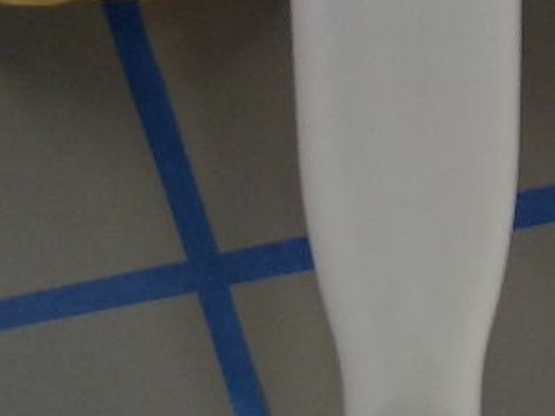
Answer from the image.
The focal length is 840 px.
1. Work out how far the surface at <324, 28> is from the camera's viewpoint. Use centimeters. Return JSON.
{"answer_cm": 11.7}
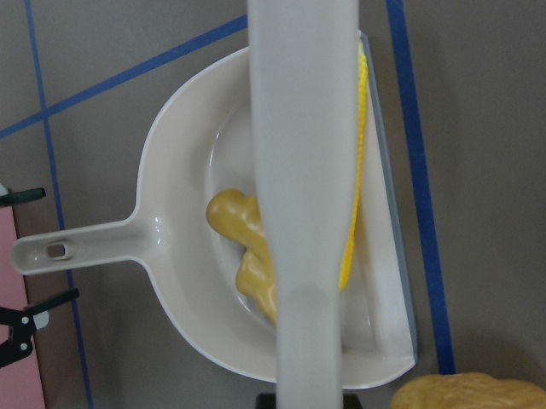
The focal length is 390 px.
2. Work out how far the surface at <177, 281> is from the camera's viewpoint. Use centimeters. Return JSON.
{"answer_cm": 29.9}
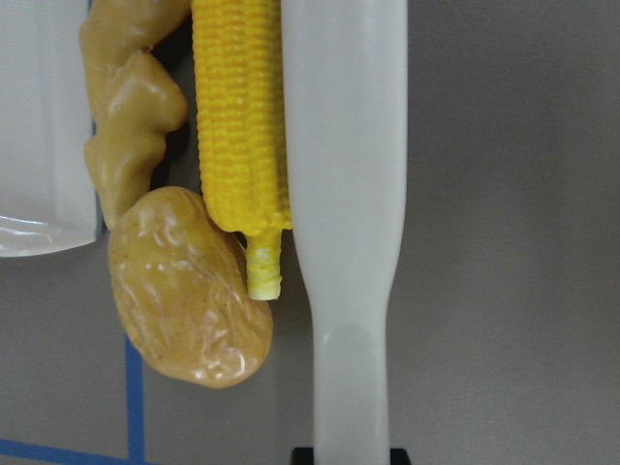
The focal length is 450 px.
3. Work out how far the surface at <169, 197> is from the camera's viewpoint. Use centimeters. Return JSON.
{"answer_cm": 18.3}
